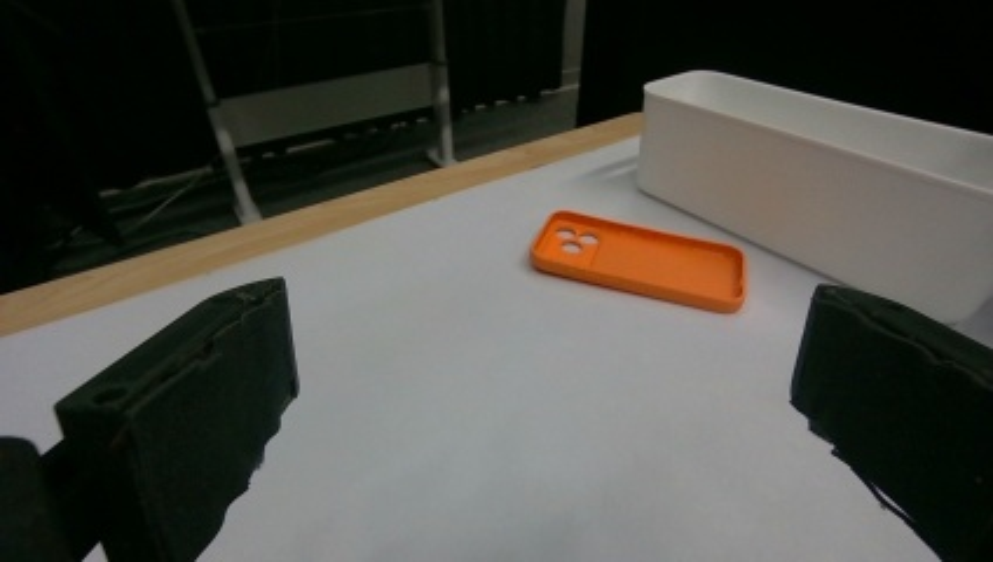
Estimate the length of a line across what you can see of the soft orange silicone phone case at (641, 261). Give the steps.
Actual size ≈ 15.6 cm
Edge pixels: (536, 239), (745, 283)
Size in pixels = √((745 - 536)² + (283 - 239)²) = 214 px
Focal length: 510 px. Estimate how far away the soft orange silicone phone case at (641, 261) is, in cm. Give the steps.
Depth = focal length × actual size / size in pixels = 510 × 15.6 / 214 = 37.2 cm
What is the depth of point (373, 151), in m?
2.177
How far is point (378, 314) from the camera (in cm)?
34.2
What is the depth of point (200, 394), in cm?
6.0
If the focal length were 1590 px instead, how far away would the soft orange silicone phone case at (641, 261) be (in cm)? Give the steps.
Depth = focal length × actual size / size in pixels = 1590 × 15.6 / 214 = 115.9 cm
